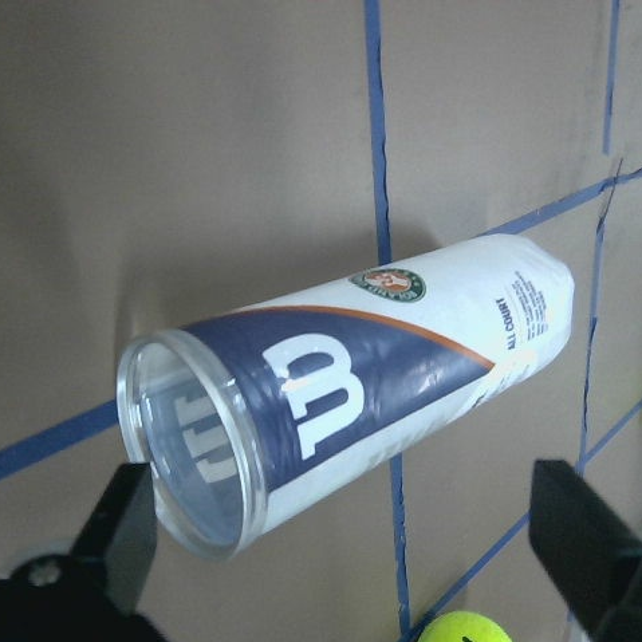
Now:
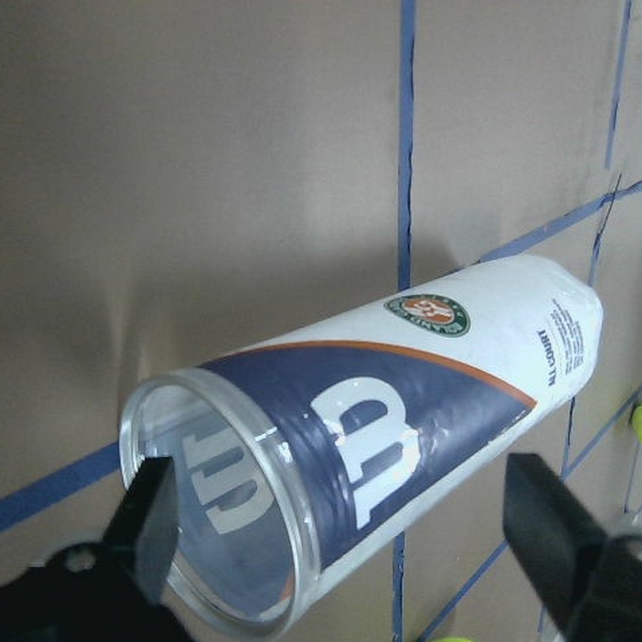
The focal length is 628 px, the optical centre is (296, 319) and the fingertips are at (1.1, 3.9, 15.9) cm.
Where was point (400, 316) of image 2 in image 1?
[359, 286]
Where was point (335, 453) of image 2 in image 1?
[281, 395]
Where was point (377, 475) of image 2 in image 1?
[321, 414]
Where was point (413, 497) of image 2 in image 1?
[361, 438]
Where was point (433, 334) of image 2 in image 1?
[387, 300]
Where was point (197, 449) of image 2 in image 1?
[188, 409]
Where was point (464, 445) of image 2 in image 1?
[413, 396]
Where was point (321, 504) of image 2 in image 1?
[266, 436]
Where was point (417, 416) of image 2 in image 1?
[364, 367]
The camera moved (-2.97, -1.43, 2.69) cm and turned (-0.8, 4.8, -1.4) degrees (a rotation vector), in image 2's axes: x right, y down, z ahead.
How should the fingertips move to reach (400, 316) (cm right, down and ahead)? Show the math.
Same point in image 1: (359, 286)
Lens distortion: small
Corrected for the turn = (359, 286) rotated by (0.8, -4.8, 1.4) degrees = (307, 278)
Parallax in x = 307 − 400 = -93 px
Pixels from centre = 307 − 296 = 11 px
Depth = (focal length × move right − pixels from centre × move ahead) / parallax = (628 × (-2.97) − 11 × 2.69) / (-93) = (-1865.16 − 29.59) / (-93) = -1894.75 / (-93) = 20.4 cm
Right of the camera = (x − centre x) × depth / focal length = (400 − 296) × 20.4 / 628 = 3.4 cm
Down from the camera = (y − centre y) × depth / focal length = (316 − 319) × 20.4 / 628 = -0.1 cm
Offset = (right, down, depth) − fingertips = (3.4, -0.1, 20.4) − (1.1, 3.9, 15.9) = (2.3, -4.0, 4.5) cm
Is that point where the fingertips would close? no
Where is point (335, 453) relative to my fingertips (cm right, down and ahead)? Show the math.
Same point in image 1: (281, 395)
Lens distortion: small
Corrected for the turn = (281, 395) rotated by (0.8, -4.8, 1.4) degrees = (226, 385)
Parallax in x = 226 − 335 = -109 px
Pixels from centre = 226 − 296 = -70 px
Depth = (focal length × move right − pixels from centre × move ahead) / parallax = (628 × (-2.97) − (-70) × 2.69) / (-109) = (-1865.16 − (-188.3)) / (-109) = -1676.86 / (-109) = 15.4 cm
Right of the camera = (x − centre x) × depth / focal length = (335 − 296) × 15.4 / 628 = 1.0 cm
Down from the camera = (y − centre y) × depth / focal length = (453 − 319) × 15.4 / 628 = 3.3 cm
Offset = (right, down, depth) − fingertips = (1.0, 3.3, 15.4) − (1.1, 3.9, 15.9) = (-0.1, -0.6, -0.5) cm
Is that point where the fingertips would close? yes
